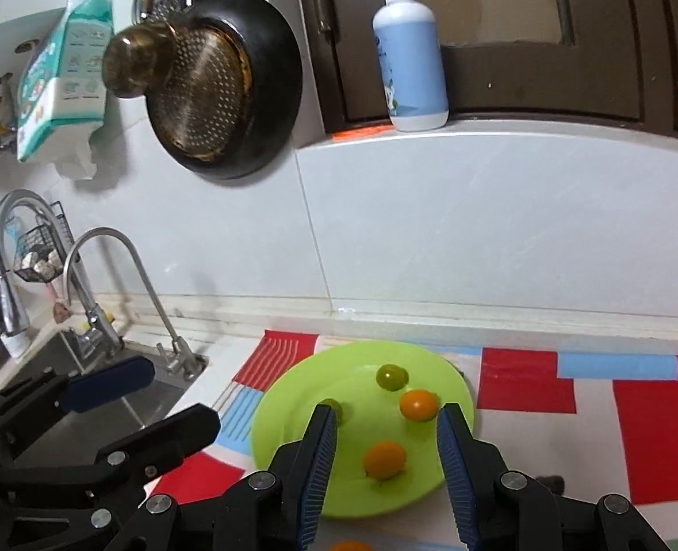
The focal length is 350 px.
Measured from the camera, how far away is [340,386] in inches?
14.91

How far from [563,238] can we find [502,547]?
1.036 ft

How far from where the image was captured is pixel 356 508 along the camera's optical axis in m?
0.237

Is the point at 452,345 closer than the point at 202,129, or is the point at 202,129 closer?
the point at 202,129

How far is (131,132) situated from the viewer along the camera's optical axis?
443 millimetres

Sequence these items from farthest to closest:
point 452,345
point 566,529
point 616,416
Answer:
point 452,345, point 616,416, point 566,529

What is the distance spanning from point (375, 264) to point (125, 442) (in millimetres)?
330

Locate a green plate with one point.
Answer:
(290, 429)

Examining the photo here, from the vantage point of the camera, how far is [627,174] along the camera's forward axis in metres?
0.233

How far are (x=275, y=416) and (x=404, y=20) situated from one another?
0.409 meters

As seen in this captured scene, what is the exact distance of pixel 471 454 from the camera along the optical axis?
0.267 ft

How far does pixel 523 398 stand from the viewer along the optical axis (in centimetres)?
30.7

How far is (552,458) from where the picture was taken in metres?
0.239

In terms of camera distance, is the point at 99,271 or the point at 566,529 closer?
the point at 566,529

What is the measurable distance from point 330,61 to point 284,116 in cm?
10.4

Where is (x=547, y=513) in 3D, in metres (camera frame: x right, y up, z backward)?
(0.041, -0.048, -0.050)

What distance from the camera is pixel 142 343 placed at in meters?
0.603

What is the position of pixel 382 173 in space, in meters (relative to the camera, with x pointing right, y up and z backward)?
(0.041, 0.102, -0.340)
